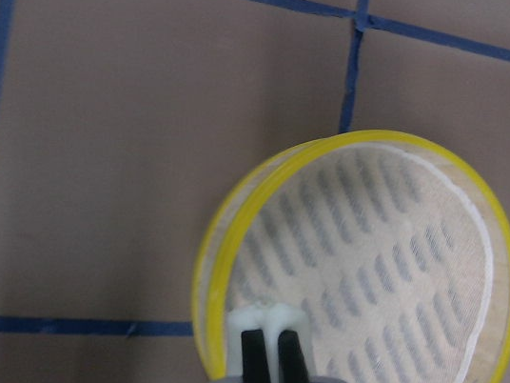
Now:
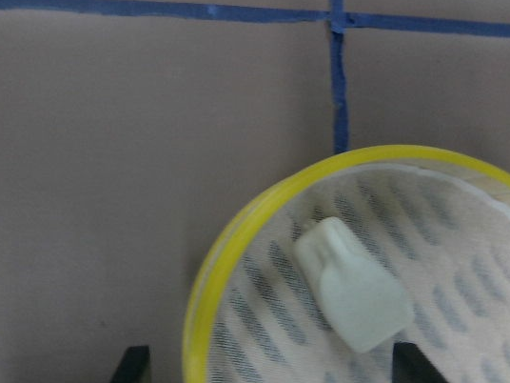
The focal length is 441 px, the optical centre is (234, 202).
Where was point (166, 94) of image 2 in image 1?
[218, 60]
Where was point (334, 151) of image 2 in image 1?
[339, 127]
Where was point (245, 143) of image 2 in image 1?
[274, 110]
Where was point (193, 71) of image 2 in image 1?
[241, 44]
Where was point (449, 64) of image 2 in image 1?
[439, 71]
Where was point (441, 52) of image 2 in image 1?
[434, 60]
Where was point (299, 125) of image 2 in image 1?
[317, 102]
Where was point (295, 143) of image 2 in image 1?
[312, 116]
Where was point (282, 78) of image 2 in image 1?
[310, 61]
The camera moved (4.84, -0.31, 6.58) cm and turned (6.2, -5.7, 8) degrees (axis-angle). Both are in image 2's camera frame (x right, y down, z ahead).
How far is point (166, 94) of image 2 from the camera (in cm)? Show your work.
Same point in image 1: (218, 60)
Lens distortion: small
With the camera's turn undone = (218, 60) rotated by (-6.2, 5.7, -8) degrees = (246, 112)
Parallax in x = 246 - 166 = 80 px
Pixels from centre = 246 - 234 = 12 px
Depth = (focal length * move right - pixels from centre * move ahead) / parallax = (441 * 4.84 - 12 * 6.58) / 80 = (2134.44 - 78.96) / 80 = 2055.48 / 80 = 25.7 cm
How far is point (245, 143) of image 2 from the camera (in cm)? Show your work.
Same point in image 1: (274, 110)
Lens distortion: small
With the camera's turn undone = (274, 110) rotated by (-6.2, 5.7, -8) degrees = (308, 150)
Parallax in x = 308 - 245 = 63 px
Pixels from centre = 308 - 234 = 74 px
Depth = (focal length * move right - pixels from centre * move ahead) / parallax = (441 * 4.84 - 74 * 6.58) / 63 = (2134.44 - 486.92) / 63 = 1647.52 / 63 = 26.2 cm
